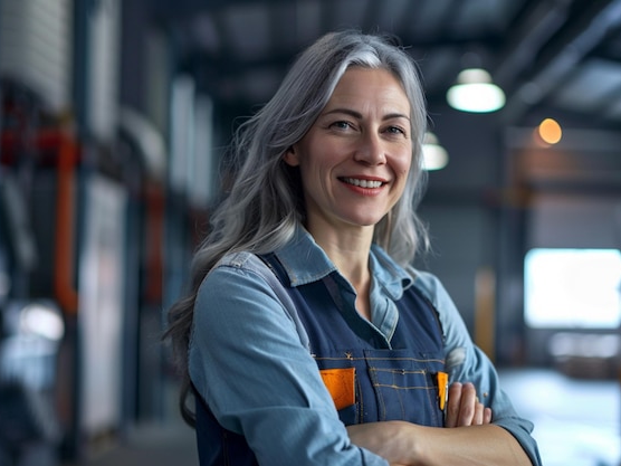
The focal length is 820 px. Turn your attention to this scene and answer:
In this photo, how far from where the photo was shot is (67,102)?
21.0 feet

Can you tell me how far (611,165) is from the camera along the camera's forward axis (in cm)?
2063

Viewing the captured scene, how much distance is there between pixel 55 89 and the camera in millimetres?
5932

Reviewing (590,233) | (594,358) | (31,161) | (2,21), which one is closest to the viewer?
(2,21)

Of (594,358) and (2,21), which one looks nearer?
(2,21)

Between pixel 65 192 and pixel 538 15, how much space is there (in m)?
8.38

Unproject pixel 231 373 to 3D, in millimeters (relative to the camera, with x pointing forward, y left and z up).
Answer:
(1583, 153, -273)

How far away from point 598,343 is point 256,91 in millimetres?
9465

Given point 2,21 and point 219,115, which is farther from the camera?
point 219,115

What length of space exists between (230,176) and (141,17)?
8.08m

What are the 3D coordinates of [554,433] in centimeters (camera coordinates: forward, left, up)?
(921, -275, -226)

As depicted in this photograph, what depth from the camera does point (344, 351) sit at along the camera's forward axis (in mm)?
1756

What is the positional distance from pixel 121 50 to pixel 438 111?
1186 cm

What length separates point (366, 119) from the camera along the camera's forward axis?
1842 millimetres

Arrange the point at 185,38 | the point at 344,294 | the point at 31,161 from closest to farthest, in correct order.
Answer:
the point at 344,294, the point at 31,161, the point at 185,38

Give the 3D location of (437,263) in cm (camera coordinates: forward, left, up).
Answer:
(2048, -318, -76)

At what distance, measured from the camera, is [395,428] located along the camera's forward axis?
1.67m

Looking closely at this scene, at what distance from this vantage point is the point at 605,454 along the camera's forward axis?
793 cm

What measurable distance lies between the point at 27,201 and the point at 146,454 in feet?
9.31

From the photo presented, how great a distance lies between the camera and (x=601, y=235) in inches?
806

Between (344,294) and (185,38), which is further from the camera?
(185,38)

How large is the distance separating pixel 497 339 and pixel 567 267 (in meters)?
2.53

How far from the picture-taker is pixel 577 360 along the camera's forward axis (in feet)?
55.5
